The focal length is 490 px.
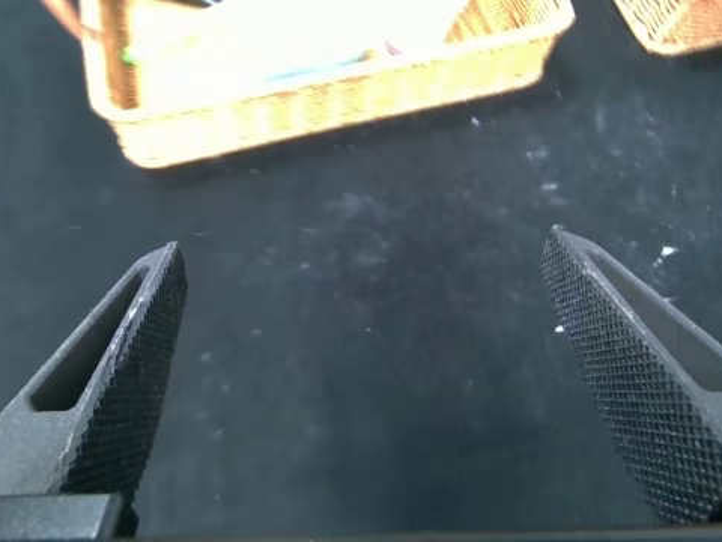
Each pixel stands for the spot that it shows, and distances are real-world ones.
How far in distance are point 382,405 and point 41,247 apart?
30.8 cm

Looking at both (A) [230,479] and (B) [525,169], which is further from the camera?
(B) [525,169]

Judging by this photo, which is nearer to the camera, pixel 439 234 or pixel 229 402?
pixel 229 402

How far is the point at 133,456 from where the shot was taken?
8.7cm

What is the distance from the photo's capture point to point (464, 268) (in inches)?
15.77

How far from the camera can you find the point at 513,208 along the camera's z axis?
423 mm

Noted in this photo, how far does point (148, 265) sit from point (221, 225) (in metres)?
0.30

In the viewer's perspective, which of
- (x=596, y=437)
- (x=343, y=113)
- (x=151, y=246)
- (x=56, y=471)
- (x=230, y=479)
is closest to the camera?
(x=56, y=471)

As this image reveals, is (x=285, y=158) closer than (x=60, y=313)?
No

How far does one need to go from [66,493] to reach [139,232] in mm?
367

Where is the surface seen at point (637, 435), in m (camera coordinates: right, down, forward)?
(0.049, 0.029, 0.089)

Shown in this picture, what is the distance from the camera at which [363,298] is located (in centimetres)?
38.6

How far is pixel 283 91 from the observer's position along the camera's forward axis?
1.247 feet

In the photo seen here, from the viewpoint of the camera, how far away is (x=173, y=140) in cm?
39.7

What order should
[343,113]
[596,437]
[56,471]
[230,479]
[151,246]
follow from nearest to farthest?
[56,471] < [230,479] < [596,437] < [151,246] < [343,113]

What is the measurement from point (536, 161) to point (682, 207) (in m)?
0.13

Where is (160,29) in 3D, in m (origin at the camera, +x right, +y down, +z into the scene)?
(-0.200, -0.241, 0.467)

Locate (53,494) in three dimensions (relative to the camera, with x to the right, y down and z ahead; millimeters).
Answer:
(-42, 30, 62)

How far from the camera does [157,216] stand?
1.321ft

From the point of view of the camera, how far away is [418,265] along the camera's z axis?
39.9 centimetres

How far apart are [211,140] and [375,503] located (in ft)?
1.03

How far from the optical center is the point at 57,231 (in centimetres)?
39.2

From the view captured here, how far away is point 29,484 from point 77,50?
1.735 feet
